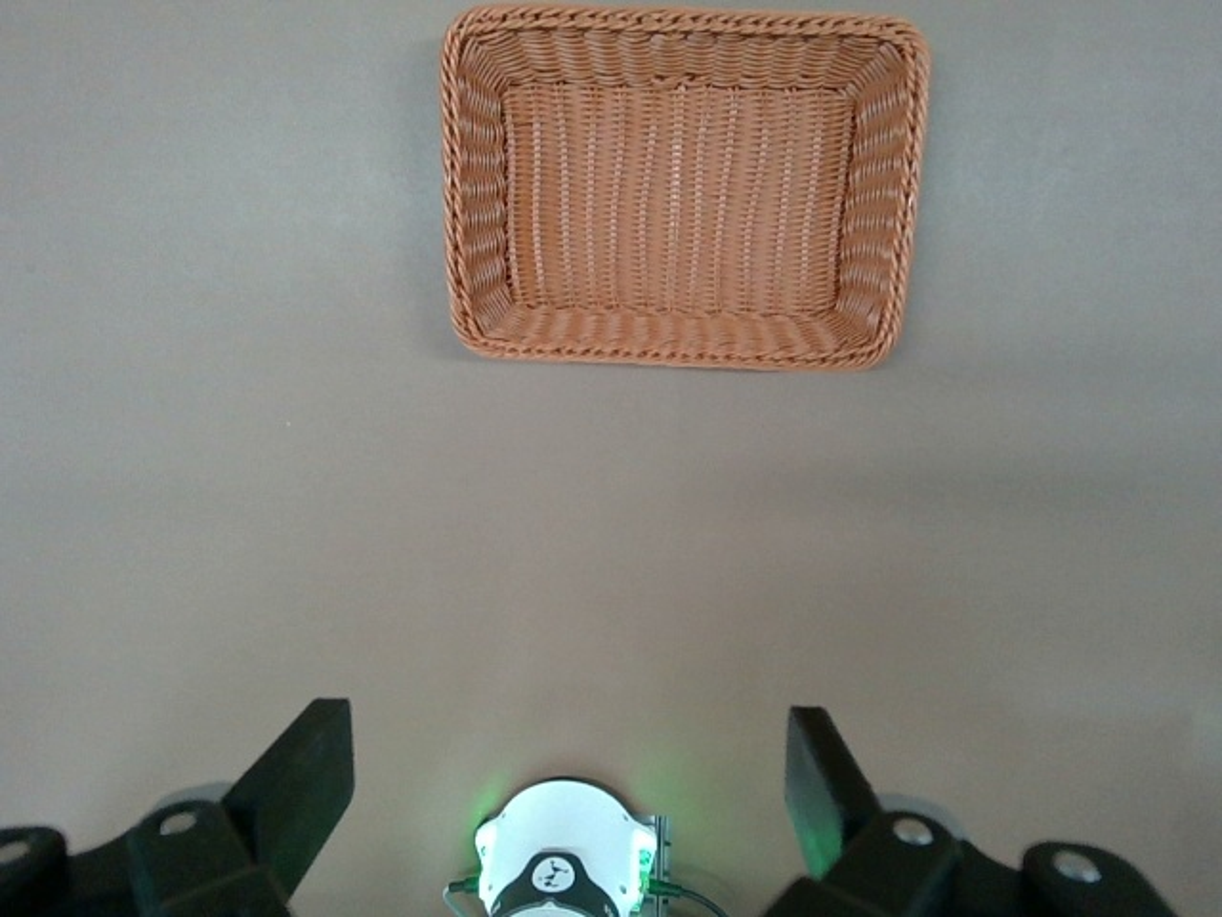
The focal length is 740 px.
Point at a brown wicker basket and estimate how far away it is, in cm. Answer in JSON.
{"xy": [680, 186], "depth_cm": 59.2}
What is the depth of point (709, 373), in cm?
63.7
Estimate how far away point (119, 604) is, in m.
0.71
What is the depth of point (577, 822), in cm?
73.1
